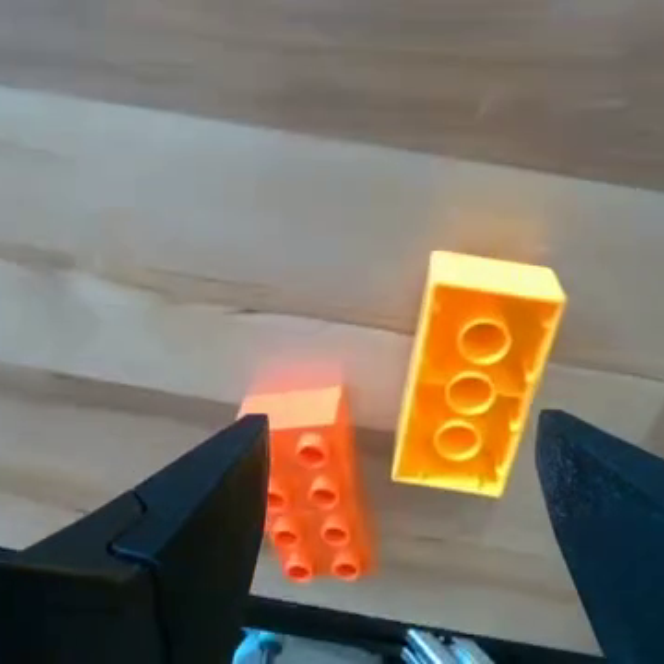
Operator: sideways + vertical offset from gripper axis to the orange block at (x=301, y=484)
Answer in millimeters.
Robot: left 26 mm and down 50 mm
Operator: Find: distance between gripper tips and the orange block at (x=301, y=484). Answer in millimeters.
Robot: about 80 mm
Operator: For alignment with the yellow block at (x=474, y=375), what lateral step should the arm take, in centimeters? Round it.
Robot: right 2 cm
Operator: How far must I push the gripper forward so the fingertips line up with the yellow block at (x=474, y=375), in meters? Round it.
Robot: about 0.04 m
